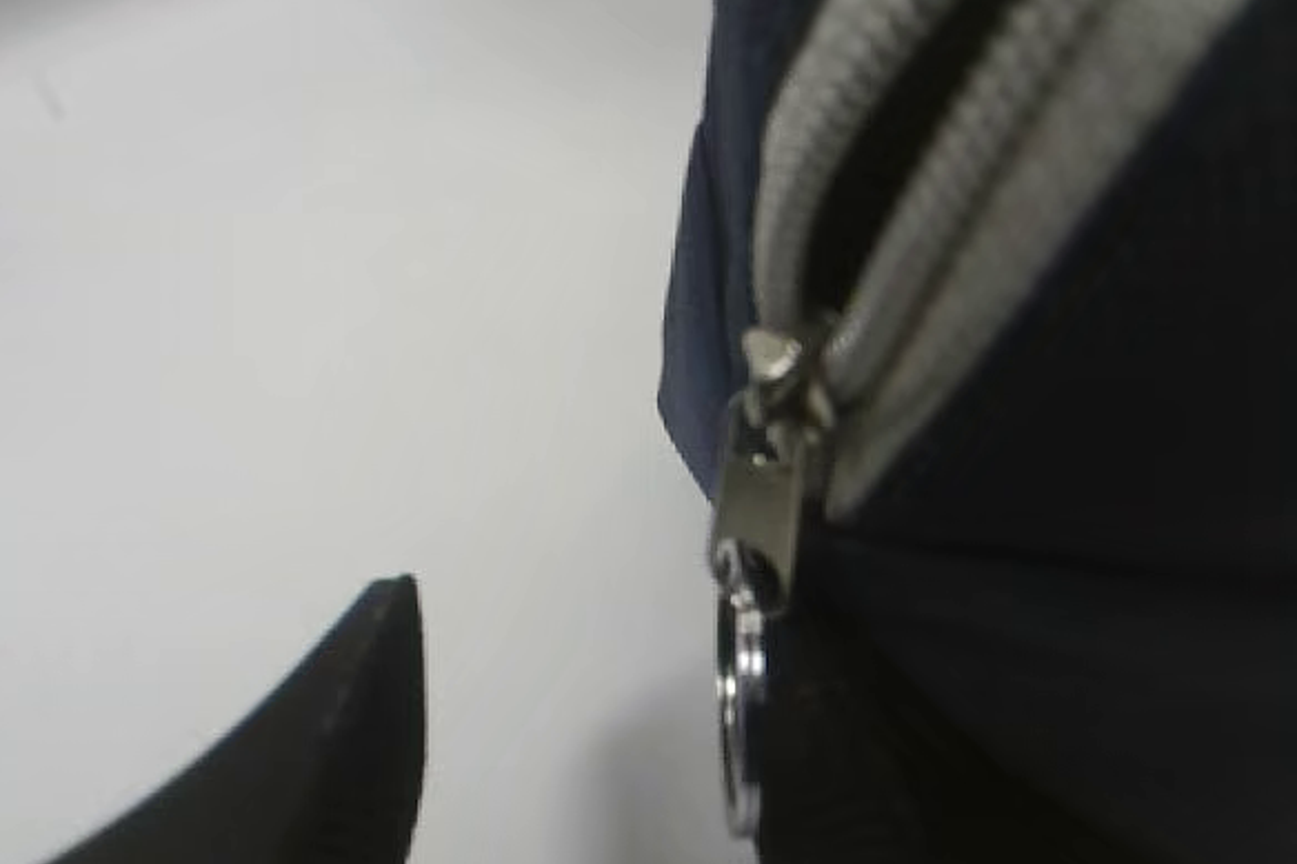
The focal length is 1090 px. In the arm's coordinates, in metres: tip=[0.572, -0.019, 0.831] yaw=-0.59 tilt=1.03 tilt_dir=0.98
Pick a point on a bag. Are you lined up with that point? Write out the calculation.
Bag: pixel (982, 296)
Spot straight below the gripper: (579, 819)
Offset right in the image ~ 0.026 m
Offset up in the image ~ -0.003 m
Image right, in the arm's axes = (cos(yaw), sin(yaw)) = (cos(-0.59), sin(-0.59)) = (0.831, -0.556)
Image up, in the arm's axes = (-sin(yaw), cos(yaw)) = (0.556, 0.831)
Move = offset right * image right + offset up * image up = 0.026 * (0.831, -0.556) + (-0.003) * (0.556, 0.831) = (0.020, -0.017) m
New position = tip + move = (0.572, -0.019) + (0.020, -0.017) = (0.592, -0.036) m
Length of the move = sqrt(0.020**2 + (-0.017)**2) = 0.026 m
Lined up (within 0.02 m)? 0.026 >= 0.02, so no
